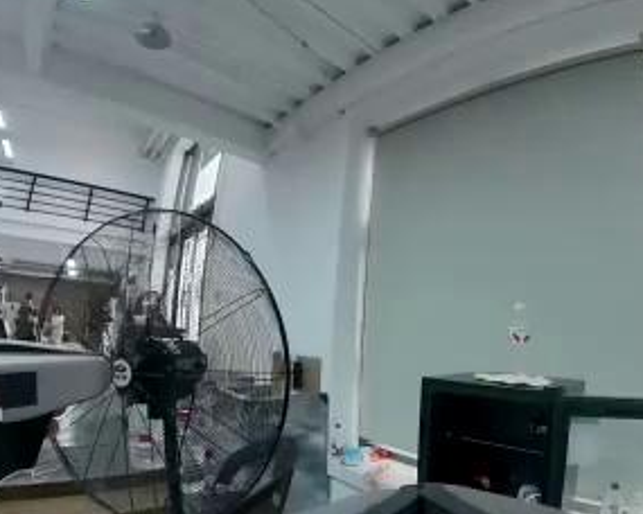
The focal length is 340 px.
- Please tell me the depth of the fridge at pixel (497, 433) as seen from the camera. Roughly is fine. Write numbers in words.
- seventy-two centimetres
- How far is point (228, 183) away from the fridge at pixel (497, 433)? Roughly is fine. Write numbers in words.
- three hundred ninety-one centimetres
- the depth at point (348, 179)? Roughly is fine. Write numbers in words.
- two hundred thirty-three centimetres
